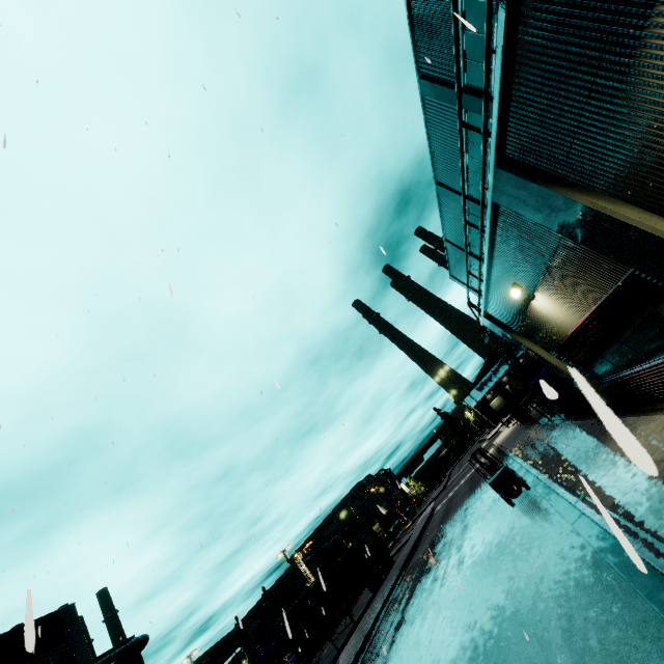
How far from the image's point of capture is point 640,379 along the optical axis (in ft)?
26.8

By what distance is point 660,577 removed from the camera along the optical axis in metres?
4.38

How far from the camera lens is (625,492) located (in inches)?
247

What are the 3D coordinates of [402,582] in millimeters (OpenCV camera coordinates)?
(4502, 16108, 21344)

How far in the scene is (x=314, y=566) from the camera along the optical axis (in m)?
71.0

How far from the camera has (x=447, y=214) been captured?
26.5 meters

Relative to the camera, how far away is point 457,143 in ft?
61.7

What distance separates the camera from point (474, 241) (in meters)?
27.3

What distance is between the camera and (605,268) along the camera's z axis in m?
5.77

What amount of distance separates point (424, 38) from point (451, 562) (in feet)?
75.6

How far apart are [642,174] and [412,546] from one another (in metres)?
32.5

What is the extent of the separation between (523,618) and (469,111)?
19.5 metres

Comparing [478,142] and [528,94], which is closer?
[528,94]

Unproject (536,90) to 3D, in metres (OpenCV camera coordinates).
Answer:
(2.48, -2.91, 4.01)

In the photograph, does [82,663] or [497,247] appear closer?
[497,247]

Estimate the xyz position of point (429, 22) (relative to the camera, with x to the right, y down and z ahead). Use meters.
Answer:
(4.04, -12.91, 13.84)

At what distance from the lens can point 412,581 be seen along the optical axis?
18.7 m

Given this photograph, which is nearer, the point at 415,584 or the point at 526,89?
the point at 526,89

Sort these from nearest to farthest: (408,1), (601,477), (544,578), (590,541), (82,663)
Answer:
1. (590,541)
2. (544,578)
3. (601,477)
4. (408,1)
5. (82,663)

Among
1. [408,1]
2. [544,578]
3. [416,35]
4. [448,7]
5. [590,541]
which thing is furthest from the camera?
[416,35]

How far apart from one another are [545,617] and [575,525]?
7.78 feet

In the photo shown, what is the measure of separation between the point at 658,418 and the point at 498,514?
8.89 m

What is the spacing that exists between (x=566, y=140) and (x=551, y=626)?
759 cm
